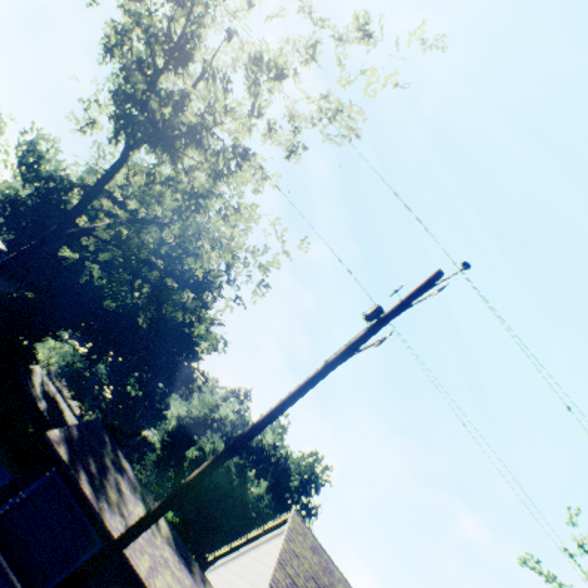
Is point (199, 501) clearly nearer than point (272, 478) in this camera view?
Yes

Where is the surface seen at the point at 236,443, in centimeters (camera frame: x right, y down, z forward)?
(-103, 253, 801)

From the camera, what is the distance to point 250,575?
22880mm

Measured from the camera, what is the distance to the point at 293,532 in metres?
24.0

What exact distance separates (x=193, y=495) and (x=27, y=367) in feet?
72.9

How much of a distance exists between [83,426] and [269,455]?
147ft

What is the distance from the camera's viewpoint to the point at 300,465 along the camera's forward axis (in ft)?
204

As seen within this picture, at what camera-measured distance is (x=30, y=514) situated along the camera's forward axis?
16.9 metres

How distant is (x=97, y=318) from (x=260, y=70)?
3615cm

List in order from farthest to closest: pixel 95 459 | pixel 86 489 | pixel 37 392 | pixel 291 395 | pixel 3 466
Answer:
pixel 37 392
pixel 3 466
pixel 95 459
pixel 86 489
pixel 291 395

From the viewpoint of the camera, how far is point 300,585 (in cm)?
2134

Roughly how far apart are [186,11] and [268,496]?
49343 mm

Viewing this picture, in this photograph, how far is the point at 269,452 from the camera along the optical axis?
6290cm

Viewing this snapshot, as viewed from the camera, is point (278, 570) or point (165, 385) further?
point (165, 385)

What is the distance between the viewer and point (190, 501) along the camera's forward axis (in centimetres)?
4743

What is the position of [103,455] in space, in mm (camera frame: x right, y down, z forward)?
(-8835, 7389, 20747)

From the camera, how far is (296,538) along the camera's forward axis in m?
23.8

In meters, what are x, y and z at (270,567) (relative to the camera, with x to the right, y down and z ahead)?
(-1.24, 12.69, 22.12)

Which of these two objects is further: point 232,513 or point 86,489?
point 232,513

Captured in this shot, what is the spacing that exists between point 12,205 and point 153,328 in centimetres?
1915

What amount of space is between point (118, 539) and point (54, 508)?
520 inches

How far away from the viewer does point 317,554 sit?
24577 millimetres

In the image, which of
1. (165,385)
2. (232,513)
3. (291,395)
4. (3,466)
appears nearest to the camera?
(291,395)
